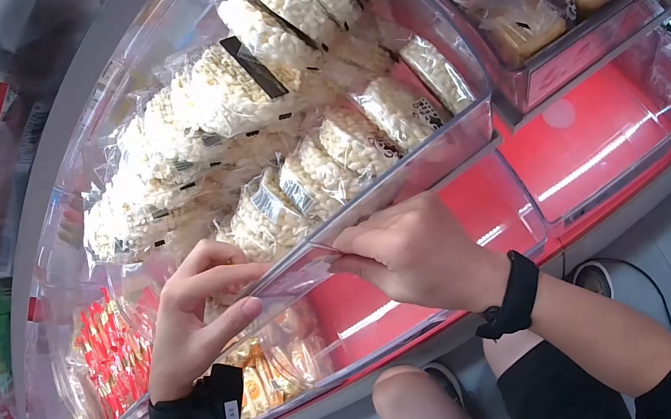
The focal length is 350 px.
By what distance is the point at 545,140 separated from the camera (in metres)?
0.425

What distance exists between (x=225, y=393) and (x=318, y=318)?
0.285m

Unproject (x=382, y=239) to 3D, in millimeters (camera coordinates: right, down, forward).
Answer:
(29, 18, 215)

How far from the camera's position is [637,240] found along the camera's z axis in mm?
526

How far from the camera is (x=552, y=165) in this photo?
47.7 centimetres

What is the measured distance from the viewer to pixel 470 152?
0.264 m

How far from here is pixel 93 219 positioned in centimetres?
27.9

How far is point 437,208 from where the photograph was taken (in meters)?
0.240

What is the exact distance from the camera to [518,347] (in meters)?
0.318

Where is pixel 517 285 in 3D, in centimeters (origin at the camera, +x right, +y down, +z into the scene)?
(12.6, 4.9, 21.7)

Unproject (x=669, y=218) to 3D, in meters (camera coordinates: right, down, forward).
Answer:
(0.688, -0.019, 0.486)

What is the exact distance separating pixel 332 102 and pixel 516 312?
21.0cm

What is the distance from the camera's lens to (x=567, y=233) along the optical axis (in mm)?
354

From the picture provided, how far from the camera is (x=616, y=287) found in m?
0.534
